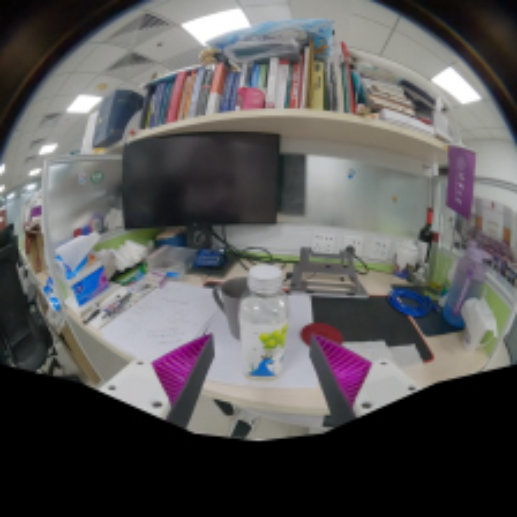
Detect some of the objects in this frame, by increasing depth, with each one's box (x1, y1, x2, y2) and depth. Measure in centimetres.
1. clear plastic bottle: [240, 265, 289, 381]; 20.8 cm
2. white paper sheet: [208, 293, 319, 388]; 29.7 cm
3. gray mug: [212, 277, 247, 339]; 37.2 cm
4. red round coaster: [300, 323, 344, 346]; 38.9 cm
5. black desk mat: [312, 295, 434, 362]; 41.4 cm
6. white paper sheet: [102, 282, 219, 362]; 41.9 cm
7. blue cable coil: [388, 289, 434, 319]; 49.1 cm
8. black computer monitor: [122, 132, 279, 228]; 61.1 cm

